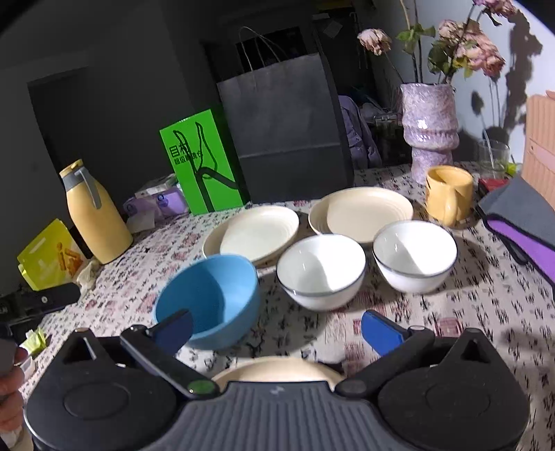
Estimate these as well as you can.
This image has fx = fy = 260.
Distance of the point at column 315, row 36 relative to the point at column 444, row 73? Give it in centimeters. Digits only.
288.1
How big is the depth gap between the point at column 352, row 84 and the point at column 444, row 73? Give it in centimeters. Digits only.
222.2
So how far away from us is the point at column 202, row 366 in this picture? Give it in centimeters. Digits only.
32.1
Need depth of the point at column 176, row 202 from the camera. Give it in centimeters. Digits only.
77.4
